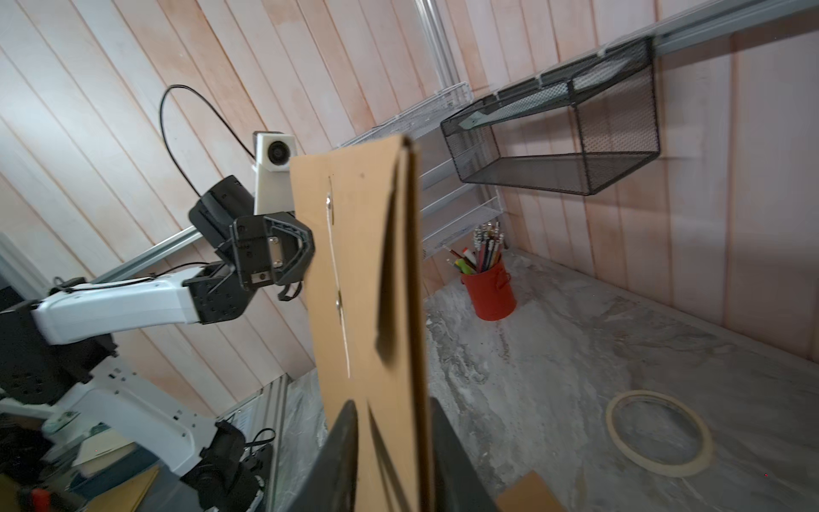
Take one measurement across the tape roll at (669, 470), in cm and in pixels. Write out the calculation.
Real size ≈ 9.4 cm
Edges: (642, 467), (676, 399)
Size in the image = √((676 - 642)² + (467 - 399)²) = 76 px
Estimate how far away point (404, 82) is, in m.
0.720
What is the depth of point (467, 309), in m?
0.689
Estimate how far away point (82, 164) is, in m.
0.602
